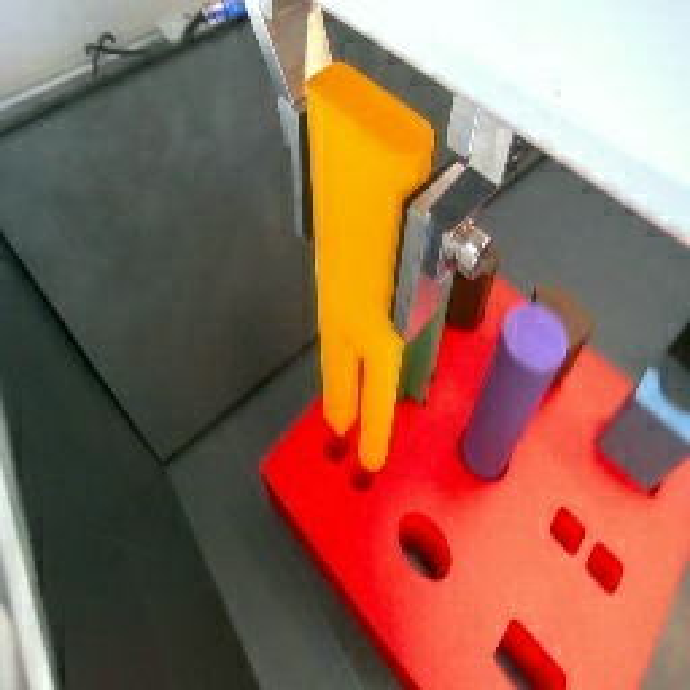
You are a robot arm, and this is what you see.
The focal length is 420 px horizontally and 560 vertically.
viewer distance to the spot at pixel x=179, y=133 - 0.326 meters
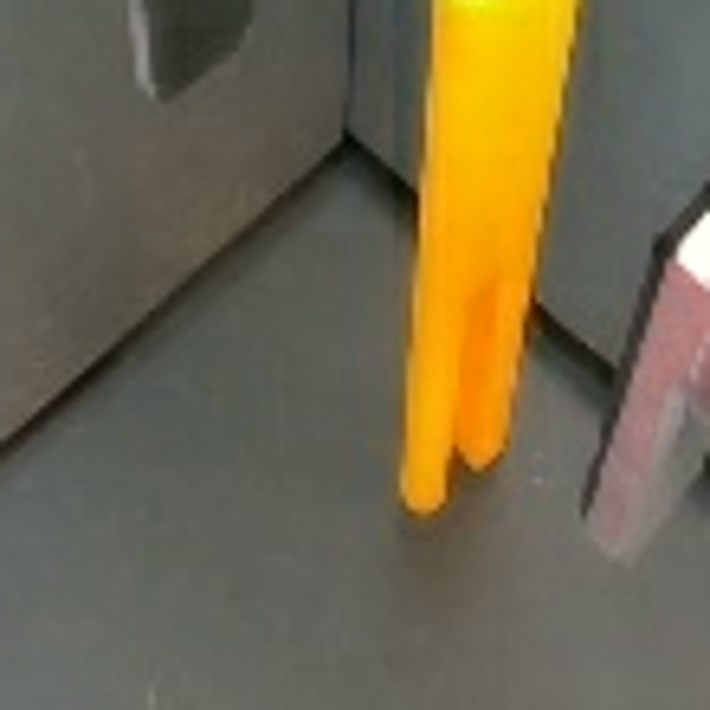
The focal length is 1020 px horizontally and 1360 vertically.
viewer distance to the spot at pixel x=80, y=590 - 0.322 meters
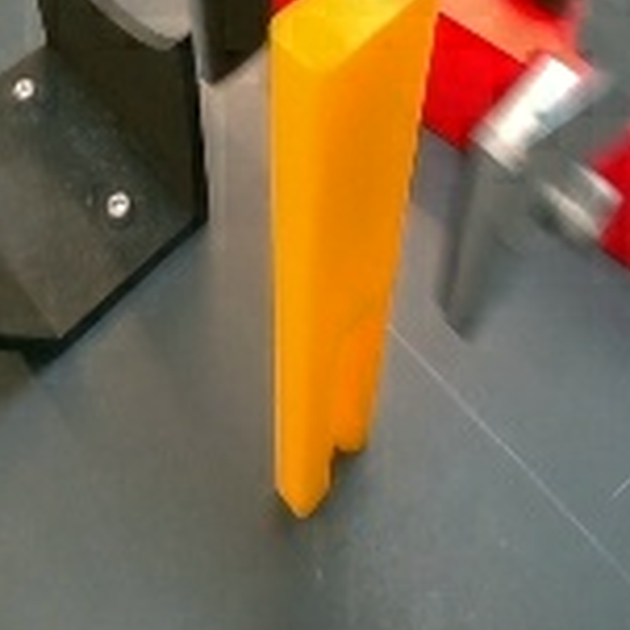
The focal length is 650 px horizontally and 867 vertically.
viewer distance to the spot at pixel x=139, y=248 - 0.274 meters
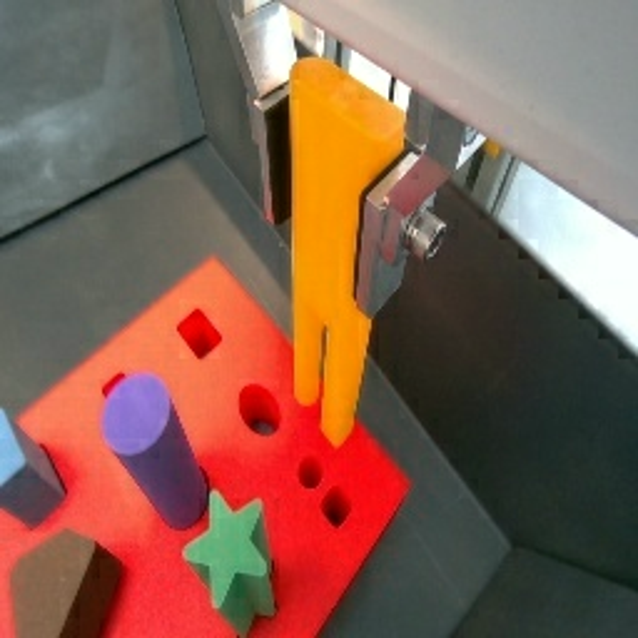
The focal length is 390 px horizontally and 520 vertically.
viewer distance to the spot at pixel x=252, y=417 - 0.332 meters
